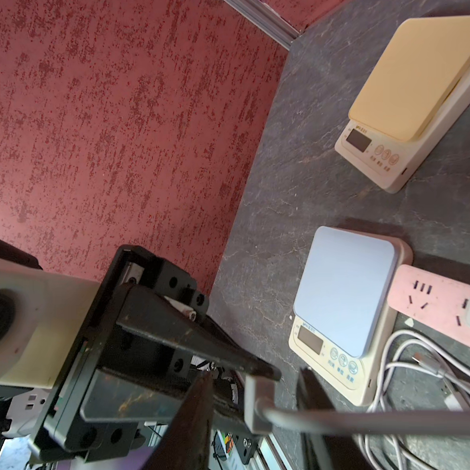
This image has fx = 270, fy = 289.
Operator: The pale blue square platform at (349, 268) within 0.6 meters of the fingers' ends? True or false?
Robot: True
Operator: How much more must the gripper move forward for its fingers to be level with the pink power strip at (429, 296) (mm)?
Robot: 137 millimeters
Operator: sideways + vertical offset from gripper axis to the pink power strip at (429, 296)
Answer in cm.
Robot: Right 16.4 centimeters; down 7.1 centimeters
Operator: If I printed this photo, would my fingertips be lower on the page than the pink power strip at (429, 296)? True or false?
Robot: True
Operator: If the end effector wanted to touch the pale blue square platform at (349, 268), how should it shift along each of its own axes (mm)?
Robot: Right 117 millimeters; down 91 millimeters; forward 211 millimeters
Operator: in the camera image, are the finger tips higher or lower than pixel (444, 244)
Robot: Lower
